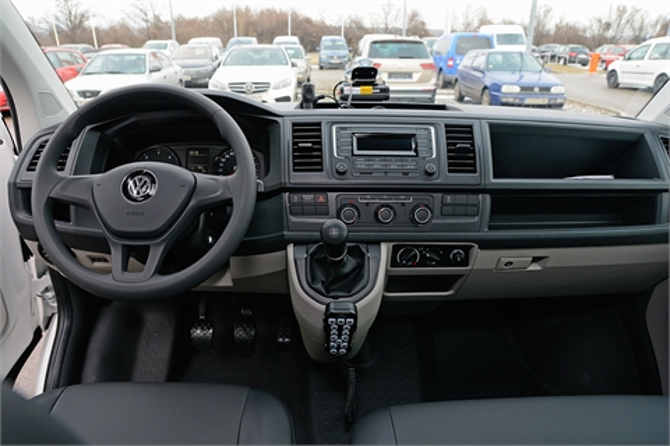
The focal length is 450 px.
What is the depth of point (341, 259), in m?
1.46
